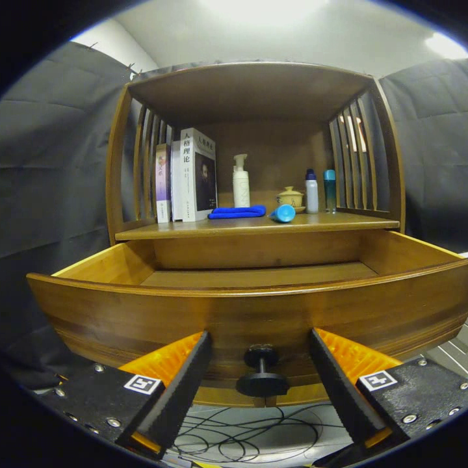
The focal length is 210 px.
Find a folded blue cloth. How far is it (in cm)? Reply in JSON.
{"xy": [236, 211], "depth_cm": 52.3}
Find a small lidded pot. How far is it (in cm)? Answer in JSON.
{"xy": [290, 197], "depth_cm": 54.1}
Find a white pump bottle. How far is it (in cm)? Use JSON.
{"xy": [241, 182], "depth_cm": 55.2}
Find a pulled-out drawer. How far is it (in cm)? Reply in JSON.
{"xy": [257, 312], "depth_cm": 13.5}
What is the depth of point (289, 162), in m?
0.642
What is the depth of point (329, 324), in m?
0.138
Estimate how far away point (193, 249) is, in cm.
45.3
